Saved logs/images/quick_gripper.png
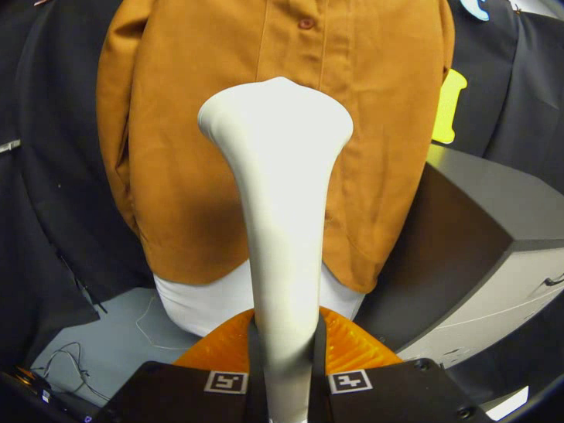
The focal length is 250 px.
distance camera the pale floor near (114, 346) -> That's 0.877 m.
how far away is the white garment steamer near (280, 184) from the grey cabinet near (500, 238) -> Roughly 0.191 m in a straight line.
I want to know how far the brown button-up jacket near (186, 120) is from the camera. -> Roughly 0.230 m.
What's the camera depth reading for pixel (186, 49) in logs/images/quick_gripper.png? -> That's 0.191 m.
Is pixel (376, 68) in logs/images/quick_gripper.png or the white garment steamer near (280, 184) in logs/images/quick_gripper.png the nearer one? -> The white garment steamer near (280, 184) in logs/images/quick_gripper.png is the nearer one.
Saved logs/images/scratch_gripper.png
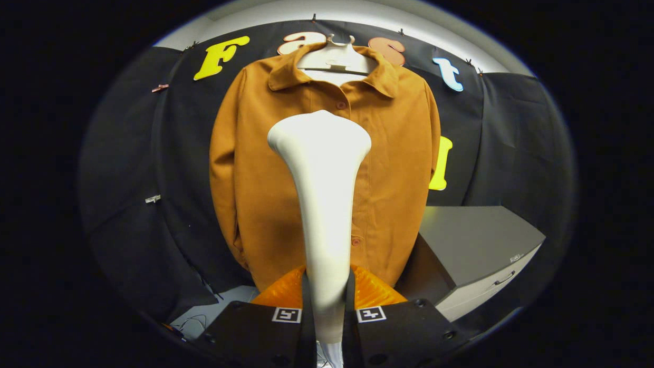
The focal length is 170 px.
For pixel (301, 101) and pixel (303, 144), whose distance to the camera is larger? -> Looks like pixel (301, 101).
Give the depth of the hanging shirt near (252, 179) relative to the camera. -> Roughly 0.267 m from the viewpoint.
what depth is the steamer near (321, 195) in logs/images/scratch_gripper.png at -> 0.108 m from the camera.
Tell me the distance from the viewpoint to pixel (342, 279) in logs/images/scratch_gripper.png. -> Its depth is about 0.103 m.
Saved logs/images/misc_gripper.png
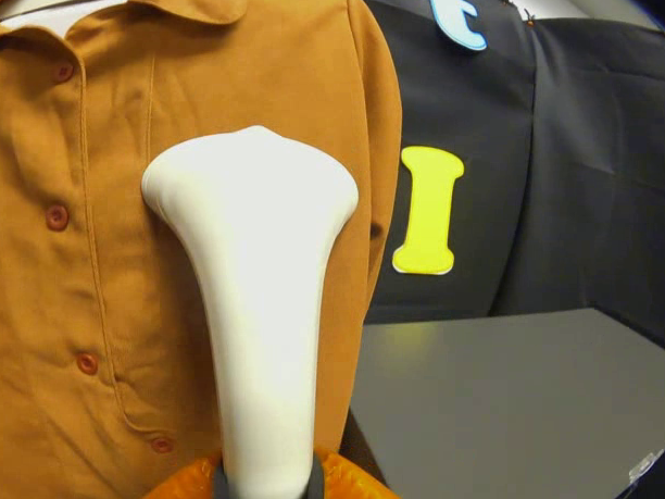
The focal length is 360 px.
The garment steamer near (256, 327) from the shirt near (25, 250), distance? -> roughly 0.150 m
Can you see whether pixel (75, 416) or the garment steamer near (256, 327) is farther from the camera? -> Pixel (75, 416) is further.
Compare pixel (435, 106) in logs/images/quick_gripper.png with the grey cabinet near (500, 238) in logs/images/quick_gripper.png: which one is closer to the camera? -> The grey cabinet near (500, 238) in logs/images/quick_gripper.png is closer to the camera.
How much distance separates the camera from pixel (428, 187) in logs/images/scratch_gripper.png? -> Around 0.286 m.
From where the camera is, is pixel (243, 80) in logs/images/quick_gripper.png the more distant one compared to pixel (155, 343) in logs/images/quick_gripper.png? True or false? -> False
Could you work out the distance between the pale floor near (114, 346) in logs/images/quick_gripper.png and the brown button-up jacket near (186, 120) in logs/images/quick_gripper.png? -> About 1.338 m, straight-line.
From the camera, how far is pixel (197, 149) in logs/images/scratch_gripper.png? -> 0.590 m or so.
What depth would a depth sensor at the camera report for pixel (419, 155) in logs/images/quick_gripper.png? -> Pixel (419, 155) in logs/images/quick_gripper.png sits about 0.263 m away.
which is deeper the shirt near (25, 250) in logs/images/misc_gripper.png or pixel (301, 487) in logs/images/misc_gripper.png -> My answer is the shirt near (25, 250) in logs/images/misc_gripper.png.
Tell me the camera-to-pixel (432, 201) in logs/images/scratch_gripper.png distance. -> It's 0.809 m away.
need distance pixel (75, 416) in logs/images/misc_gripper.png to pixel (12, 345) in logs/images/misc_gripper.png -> 0.069 m or so.
